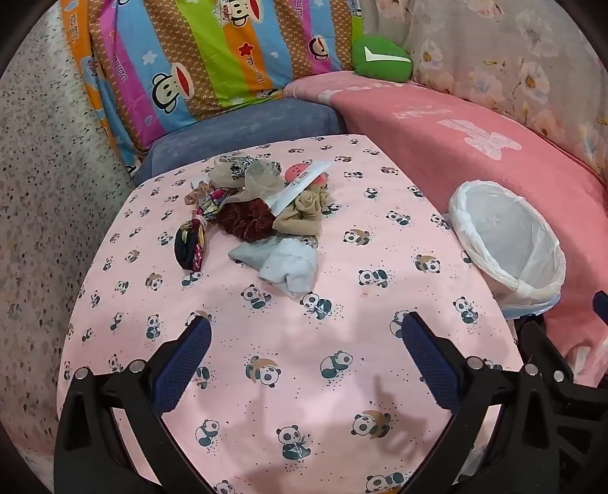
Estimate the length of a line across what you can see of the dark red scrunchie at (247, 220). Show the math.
Physical span ≈ 5.7 cm
Edges: (242, 202), (249, 242)
Span in pixels = √((249 - 242)² + (242 - 202)²) = 41 px
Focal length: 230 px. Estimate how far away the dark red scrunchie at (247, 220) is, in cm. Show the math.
Distance from the camera = focal length × physical span / span in pixels = 230 × 5.7 / 41 = 32.0 cm
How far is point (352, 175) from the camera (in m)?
0.423
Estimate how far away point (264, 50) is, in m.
0.778
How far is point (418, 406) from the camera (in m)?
0.163
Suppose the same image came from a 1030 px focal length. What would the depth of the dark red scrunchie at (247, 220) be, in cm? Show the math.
Distance from the camera = focal length × physical span / span in pixels = 1030 × 5.7 / 41 = 143.2 cm
